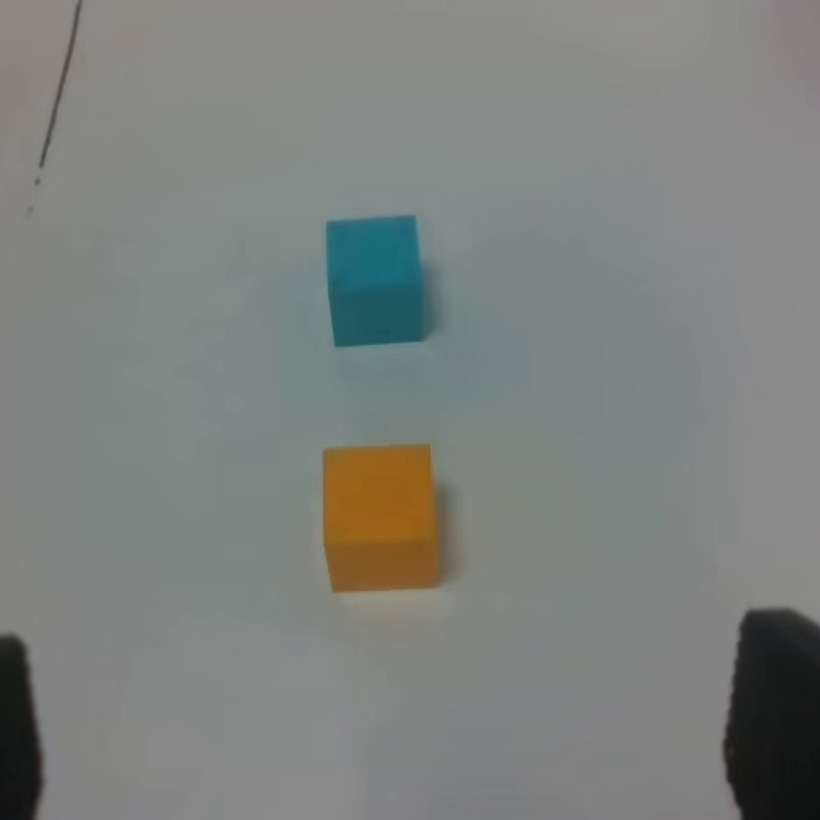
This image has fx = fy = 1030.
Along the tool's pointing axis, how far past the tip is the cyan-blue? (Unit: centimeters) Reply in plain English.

About 32.3 cm along the axis.

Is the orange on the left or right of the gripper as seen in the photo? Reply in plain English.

Right, judging by the image.

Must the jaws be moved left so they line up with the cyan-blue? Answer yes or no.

No

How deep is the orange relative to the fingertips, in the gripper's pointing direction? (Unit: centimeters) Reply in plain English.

About 22.4 cm, forward only.

